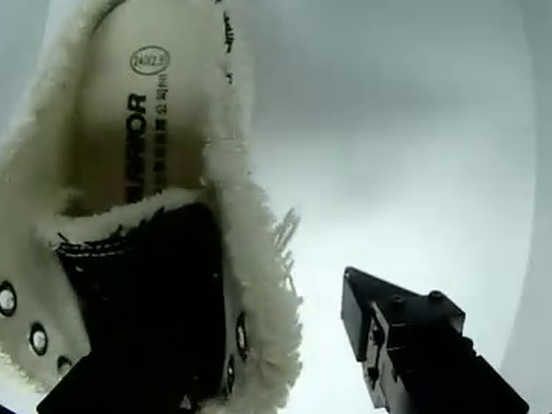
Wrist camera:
The range from the camera to the spot at (437, 79) is 14.0 centimeters.
The camera sees the spot at (304, 84) at a depth of 13.6 centimeters.
By my estimate, the spot at (461, 304) is 16.7 centimeters from the camera.
